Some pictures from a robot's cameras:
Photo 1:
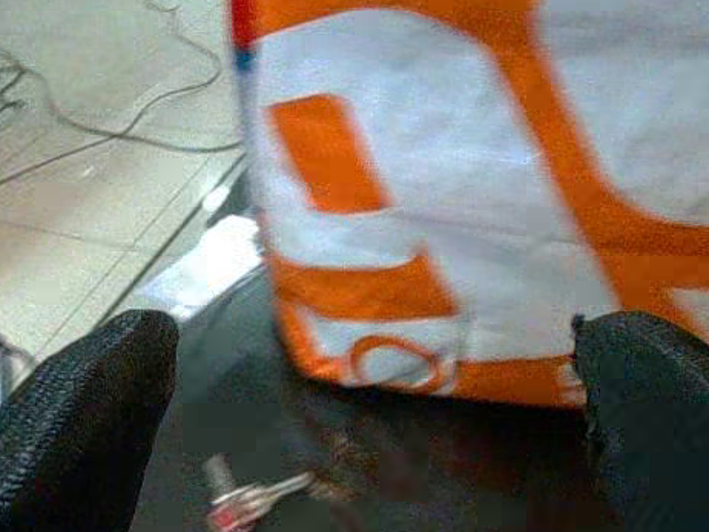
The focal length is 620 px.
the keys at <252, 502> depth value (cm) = 30.9
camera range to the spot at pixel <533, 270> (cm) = 27.0
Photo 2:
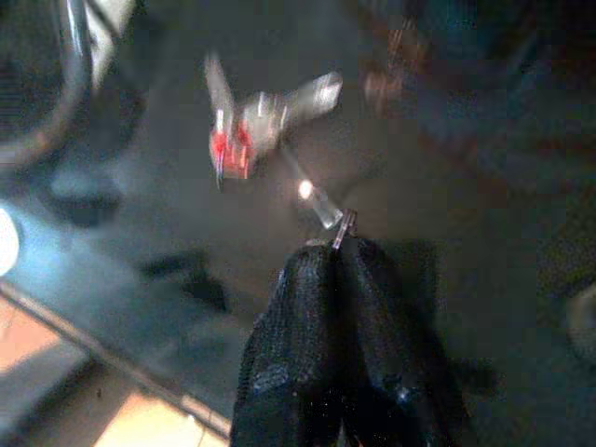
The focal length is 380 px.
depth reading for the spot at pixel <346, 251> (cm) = 8.4
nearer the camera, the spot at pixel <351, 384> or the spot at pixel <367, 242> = spot at pixel <351, 384>
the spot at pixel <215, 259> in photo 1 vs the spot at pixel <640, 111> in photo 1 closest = spot at pixel <640, 111> in photo 1
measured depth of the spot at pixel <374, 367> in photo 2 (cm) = 6.1
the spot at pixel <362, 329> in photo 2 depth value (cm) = 6.7
